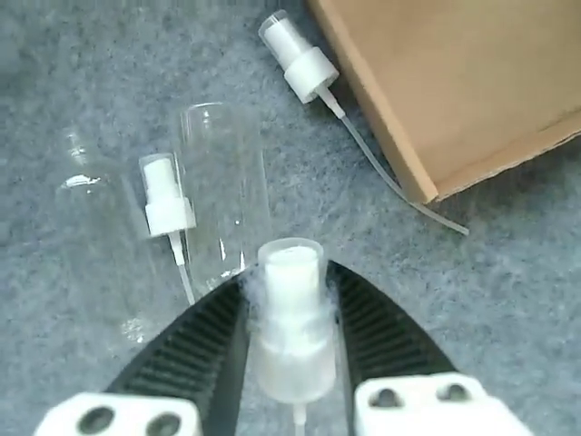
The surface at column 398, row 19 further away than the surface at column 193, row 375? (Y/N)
Y
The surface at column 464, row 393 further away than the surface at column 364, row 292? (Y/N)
N
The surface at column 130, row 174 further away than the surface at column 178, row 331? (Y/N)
Y
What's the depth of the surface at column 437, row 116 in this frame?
21.0 centimeters
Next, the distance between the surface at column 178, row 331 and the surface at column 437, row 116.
16.9 centimeters
